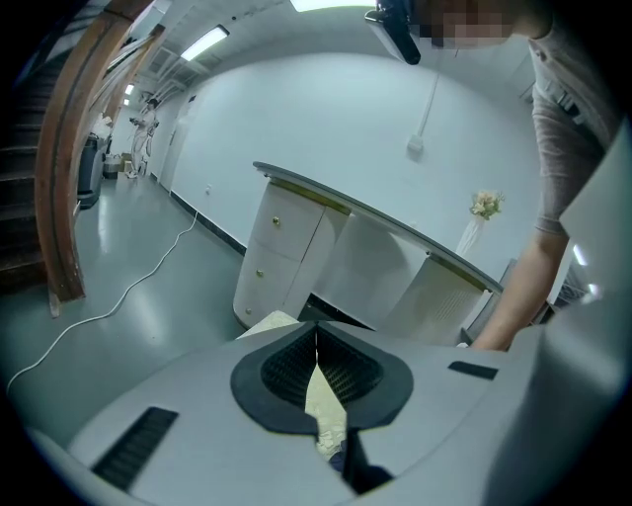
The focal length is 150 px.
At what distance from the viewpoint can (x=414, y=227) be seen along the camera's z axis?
0.541 meters

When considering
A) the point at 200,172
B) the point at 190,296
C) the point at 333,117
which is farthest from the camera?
the point at 200,172

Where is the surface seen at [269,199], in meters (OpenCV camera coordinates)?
(-0.176, -0.190, 0.529)

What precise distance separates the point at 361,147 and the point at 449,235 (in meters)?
0.803

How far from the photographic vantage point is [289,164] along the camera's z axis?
104.2cm

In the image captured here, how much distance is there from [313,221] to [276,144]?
0.988m

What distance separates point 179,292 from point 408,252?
1.375 meters

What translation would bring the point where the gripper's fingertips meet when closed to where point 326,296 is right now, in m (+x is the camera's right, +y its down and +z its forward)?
(0.066, 0.291, 0.956)

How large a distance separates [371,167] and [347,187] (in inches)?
8.15

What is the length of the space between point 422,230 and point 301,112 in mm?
1270

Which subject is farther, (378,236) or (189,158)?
(189,158)

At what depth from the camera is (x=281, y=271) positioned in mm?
572

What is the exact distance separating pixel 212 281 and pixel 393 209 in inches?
49.40

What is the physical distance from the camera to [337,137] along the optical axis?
90.1cm

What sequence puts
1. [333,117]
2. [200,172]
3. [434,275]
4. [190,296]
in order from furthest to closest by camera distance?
[200,172] > [333,117] > [190,296] > [434,275]

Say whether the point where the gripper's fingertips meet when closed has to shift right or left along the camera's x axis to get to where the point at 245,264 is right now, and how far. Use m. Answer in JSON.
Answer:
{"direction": "left", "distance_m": 0.328}

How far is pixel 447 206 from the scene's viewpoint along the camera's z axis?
2.413 feet

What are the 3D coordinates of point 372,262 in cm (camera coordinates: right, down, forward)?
(36.3, 7.9, 92.5)

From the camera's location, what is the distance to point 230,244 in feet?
4.386

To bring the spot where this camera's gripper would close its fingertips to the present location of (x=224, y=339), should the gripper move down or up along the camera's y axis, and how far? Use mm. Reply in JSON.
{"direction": "down", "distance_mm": 373}

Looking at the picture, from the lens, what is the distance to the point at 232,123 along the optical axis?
1203 mm

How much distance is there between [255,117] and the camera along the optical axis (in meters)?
1.102

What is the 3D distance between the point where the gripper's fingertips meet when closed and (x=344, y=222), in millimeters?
539

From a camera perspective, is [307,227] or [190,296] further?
[190,296]

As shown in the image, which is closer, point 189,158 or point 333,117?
point 333,117

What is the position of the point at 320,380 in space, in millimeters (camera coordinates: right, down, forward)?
(8, 245, 227)

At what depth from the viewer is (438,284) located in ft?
1.449
